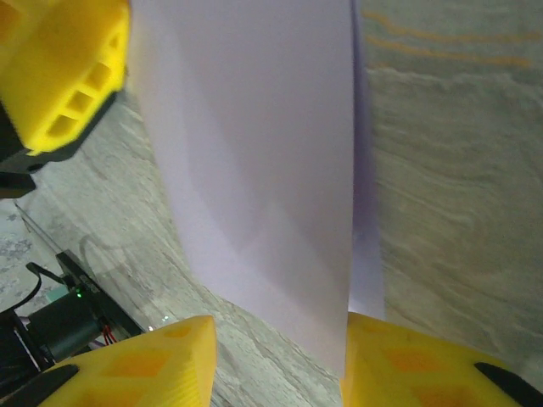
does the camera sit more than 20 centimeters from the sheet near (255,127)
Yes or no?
No.
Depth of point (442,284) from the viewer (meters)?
About 0.076 meters.
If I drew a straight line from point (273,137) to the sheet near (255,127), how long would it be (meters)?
About 0.007 meters.
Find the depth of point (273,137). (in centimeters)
About 9.2 centimeters.
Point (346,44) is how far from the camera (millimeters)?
About 68 millimeters.
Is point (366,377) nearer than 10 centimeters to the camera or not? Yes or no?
Yes.
